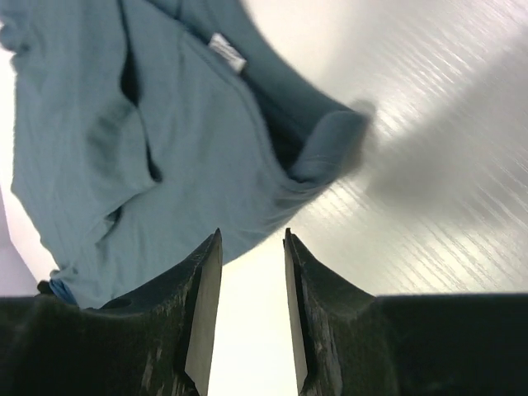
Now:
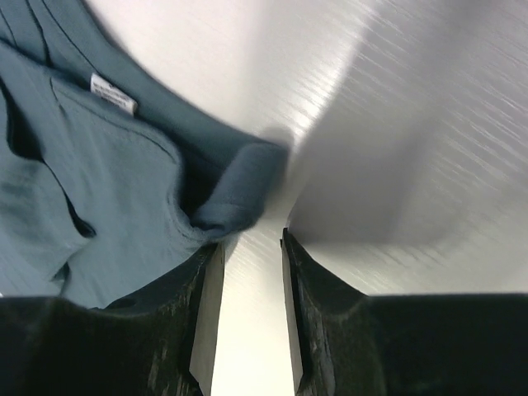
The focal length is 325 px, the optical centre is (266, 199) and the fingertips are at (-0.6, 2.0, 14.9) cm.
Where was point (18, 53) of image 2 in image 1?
[155, 7]
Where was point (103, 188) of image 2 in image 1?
[189, 135]
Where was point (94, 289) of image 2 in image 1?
[139, 238]
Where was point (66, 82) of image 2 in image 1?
[192, 35]
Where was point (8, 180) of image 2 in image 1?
[105, 115]
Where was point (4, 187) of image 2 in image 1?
[100, 121]
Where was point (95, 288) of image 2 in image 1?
[140, 236]
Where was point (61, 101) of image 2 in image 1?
[184, 50]
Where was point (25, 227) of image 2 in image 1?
[103, 161]
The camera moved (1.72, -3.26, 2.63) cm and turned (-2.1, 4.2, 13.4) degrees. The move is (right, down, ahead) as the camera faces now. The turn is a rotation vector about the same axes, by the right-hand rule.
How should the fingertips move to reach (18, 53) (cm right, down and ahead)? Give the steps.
Match in image 1: (155, 7)
Lens distortion: small
With the camera's turn undone = (155, 7) rotated by (2.1, -4.2, -13.4) degrees = (79, 20)
Parallax in x = 79 - 18 = 61 px
Pixels from centre = 79 - 266 = -187 px
Depth = (focal length · move right - pixels from centre · move ahead) / parallax = (325 · 1.72 - (-187) · 2.63) / 61 = (559 - (-491.81)) / 61 = 1050.81 / 61 = 17.2 cm
Right of the camera ≈ -13.3 cm
Down from the camera ≈ -7.9 cm
Offset = (right, down, depth) - fingertips = (-13.3, -7.9, 17.2) - (-0.6, 2.0, 14.9) = (-12.7, -9.9, 2.3) cm
Would closing now pinch that exact spot? no
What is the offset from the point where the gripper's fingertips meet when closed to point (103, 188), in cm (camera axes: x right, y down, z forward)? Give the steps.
Match in image 1: (189, 135)
Lens distortion: small
With the camera's turn undone = (189, 135) rotated by (2.1, -4.2, -13.4) degrees = (148, 144)
Parallax in x = 148 - 103 = 45 px
Pixels from centre = 148 - 266 = -118 px
Depth = (focal length · move right - pixels from centre · move ahead) / parallax = (325 · 1.72 - (-118) · 2.63) / 45 = (559 - (-310.34)) / 45 = 869.34 / 45 = 19.3 cm
Right of the camera = (x - centre x) · depth / focal length = (103 - 266) · 19.3 / 325 = -9.7 cm
Down from the camera = (y - centre y) · depth / focal length = (188 - 199) · 19.3 / 325 = -0.7 cm
Offset = (right, down, depth) - fingertips = (-9.7, -0.7, 19.3) - (-0.6, 2.0, 14.9) = (-9.1, -2.7, 4.4) cm
Would closing now pinch that exact spot? no
